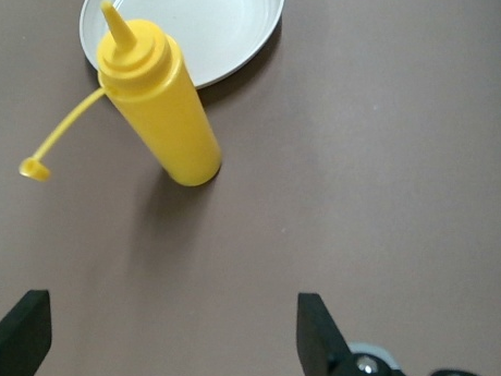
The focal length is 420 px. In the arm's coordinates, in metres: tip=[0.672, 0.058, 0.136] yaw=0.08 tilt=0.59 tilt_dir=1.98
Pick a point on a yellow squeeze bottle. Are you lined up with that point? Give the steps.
Yellow squeeze bottle: at (143, 73)
Going straight down, the gripper lands at: (232, 321)
Offset right in the picture ≈ -0.019 m
Offset up in the picture ≈ 0.110 m
Picture right, in the arm's axes = (cos(yaw), sin(yaw)) = (cos(0.08), sin(0.08)) = (0.997, 0.080)
Picture up, in the arm's axes = (-sin(yaw), cos(yaw)) = (-0.080, 0.997)
Move = offset right * picture right + offset up * picture up = -0.019 * (0.997, 0.080) + 0.110 * (-0.080, 0.997) = (-0.028, 0.108) m
New position = tip + move = (0.672, 0.058) + (-0.028, 0.108) = (0.644, 0.166) m
Distance to move = sqrt((-0.028)^2 + 0.108^2) = 0.112 m
Lined up (within 0.02 m)? 0.112 >= 0.02, so no
